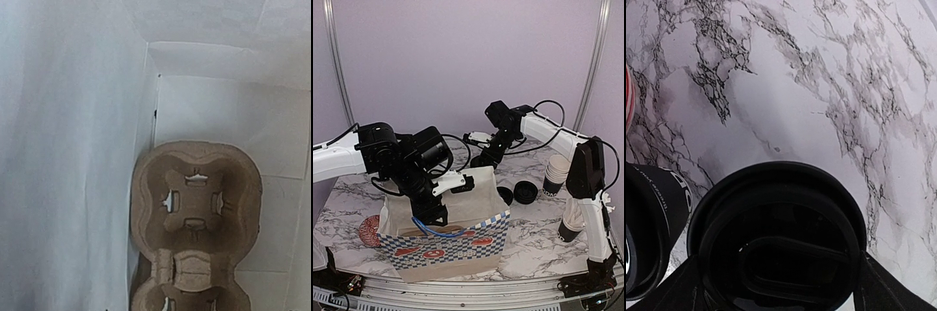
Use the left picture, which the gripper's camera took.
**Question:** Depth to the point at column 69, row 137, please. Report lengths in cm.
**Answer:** 11.5 centimeters.

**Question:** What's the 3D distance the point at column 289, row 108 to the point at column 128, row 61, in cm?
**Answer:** 17.1 centimeters.

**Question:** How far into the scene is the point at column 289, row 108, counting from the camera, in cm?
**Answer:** 26.3 centimeters.

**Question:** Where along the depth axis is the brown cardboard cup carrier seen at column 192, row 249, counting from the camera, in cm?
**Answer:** 23.1 centimeters.

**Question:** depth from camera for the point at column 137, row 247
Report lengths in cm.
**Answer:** 23.7 centimeters.

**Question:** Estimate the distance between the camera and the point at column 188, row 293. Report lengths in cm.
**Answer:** 26.0 centimeters.

